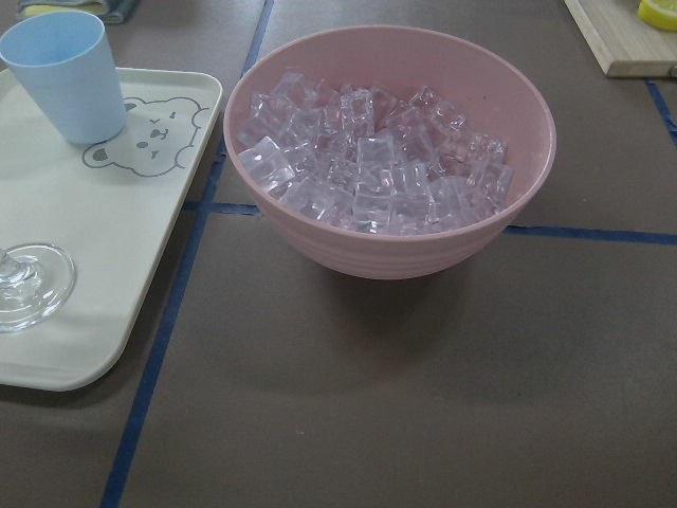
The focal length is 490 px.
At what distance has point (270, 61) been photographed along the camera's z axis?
1.104ft

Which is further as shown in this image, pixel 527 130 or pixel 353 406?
pixel 527 130

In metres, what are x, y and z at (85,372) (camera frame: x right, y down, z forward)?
(-0.156, 0.071, 0.301)

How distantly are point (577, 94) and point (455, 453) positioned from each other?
1.201ft

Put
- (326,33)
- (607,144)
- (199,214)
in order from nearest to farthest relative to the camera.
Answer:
(326,33) < (199,214) < (607,144)

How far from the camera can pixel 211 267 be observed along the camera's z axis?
350 millimetres

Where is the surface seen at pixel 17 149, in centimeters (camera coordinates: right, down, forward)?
(-27.3, -9.1, 41.7)

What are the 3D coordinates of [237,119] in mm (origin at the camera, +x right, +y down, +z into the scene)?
(-63, -86, 307)

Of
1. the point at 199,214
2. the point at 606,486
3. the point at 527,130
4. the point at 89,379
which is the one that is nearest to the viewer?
the point at 606,486

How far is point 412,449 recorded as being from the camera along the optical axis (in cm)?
27.7

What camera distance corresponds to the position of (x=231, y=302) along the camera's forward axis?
0.33m

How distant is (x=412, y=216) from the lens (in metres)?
0.28

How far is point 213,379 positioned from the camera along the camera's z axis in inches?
11.85

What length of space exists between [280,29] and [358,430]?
17.09 inches

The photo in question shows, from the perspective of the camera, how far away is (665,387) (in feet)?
0.98

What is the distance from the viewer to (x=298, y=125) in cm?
32.2

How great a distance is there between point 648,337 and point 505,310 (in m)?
0.09

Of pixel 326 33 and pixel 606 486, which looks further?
pixel 326 33

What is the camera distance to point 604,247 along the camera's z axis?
0.36m

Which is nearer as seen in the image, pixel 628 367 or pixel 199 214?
pixel 628 367

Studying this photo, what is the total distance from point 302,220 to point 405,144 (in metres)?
0.14

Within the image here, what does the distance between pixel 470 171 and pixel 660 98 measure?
266 mm

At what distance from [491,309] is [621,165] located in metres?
0.19
